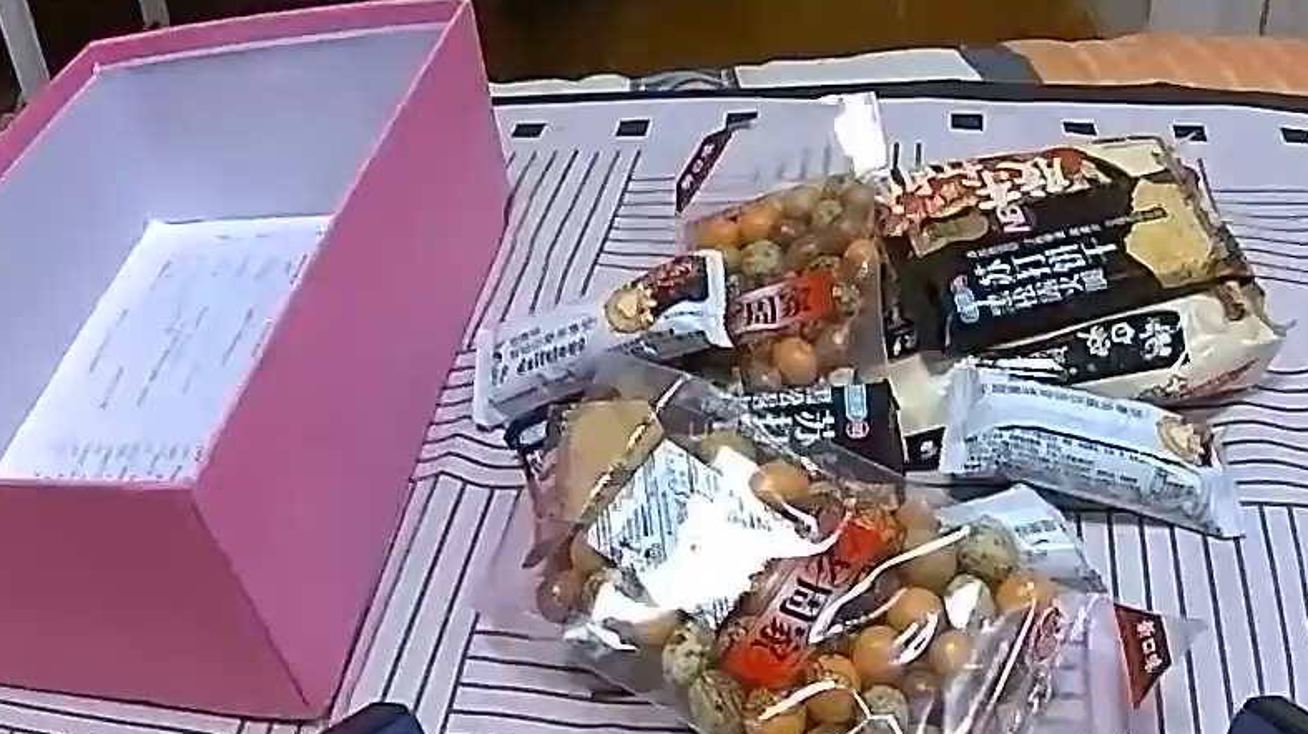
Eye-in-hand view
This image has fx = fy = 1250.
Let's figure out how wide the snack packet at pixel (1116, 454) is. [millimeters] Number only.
34
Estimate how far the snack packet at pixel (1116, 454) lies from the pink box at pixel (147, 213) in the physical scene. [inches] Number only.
18.6
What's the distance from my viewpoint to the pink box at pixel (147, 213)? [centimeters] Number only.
54.7
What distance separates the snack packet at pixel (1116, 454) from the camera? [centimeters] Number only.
38.9
